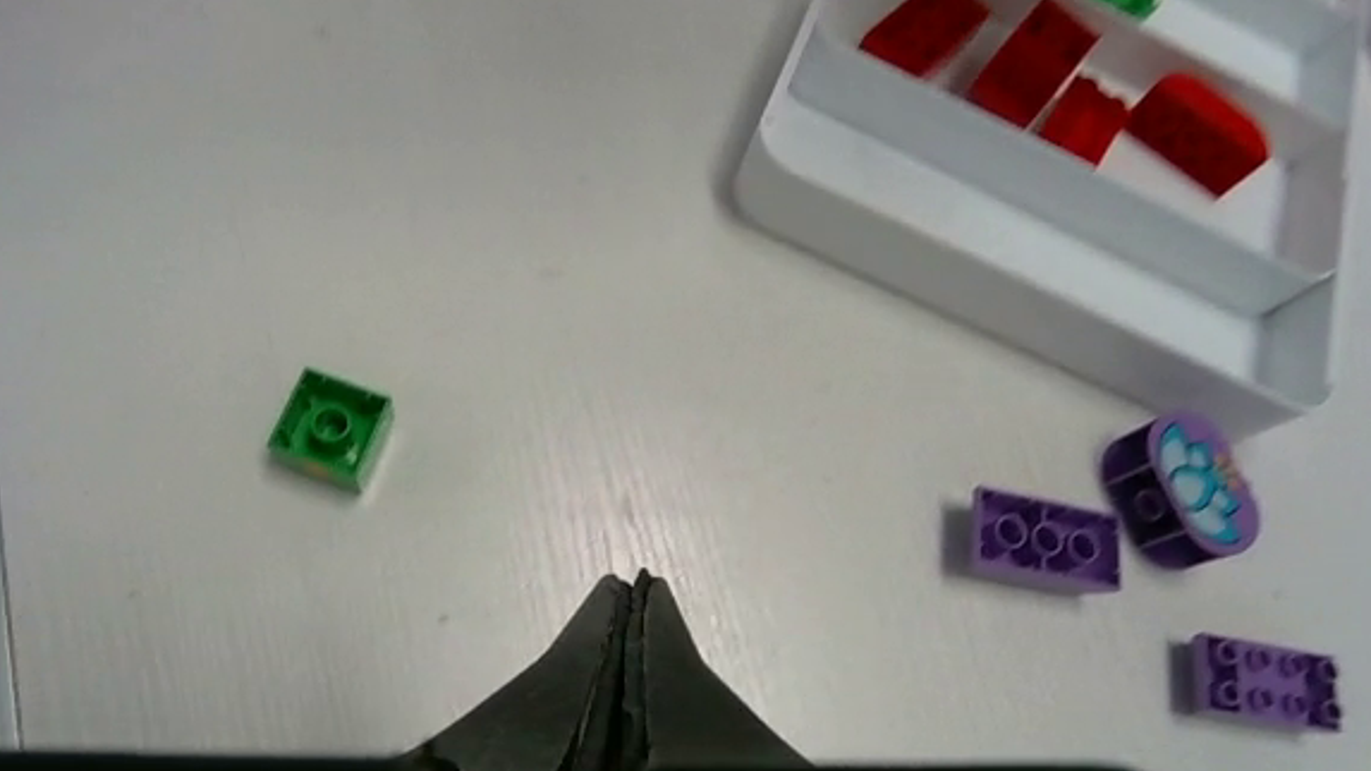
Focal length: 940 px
Input: Which way does the purple eight-stud brick @ (1051, 547) slide in the picture if it's pulled away from the green lego @ (328, 434), left or right?
Output: right
Input: Would pushing the purple eight-stud brick @ (1051, 547) away from the green lego @ (328, 434) send it rightward in this image?
Output: yes
